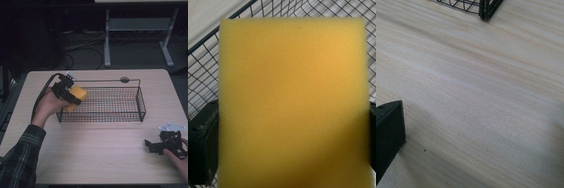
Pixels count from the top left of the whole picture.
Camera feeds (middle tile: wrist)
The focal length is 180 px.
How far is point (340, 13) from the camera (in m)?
0.235
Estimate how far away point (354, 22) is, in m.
0.079
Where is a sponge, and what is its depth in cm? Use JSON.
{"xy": [293, 105], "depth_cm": 7.7}
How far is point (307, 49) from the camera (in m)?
0.078
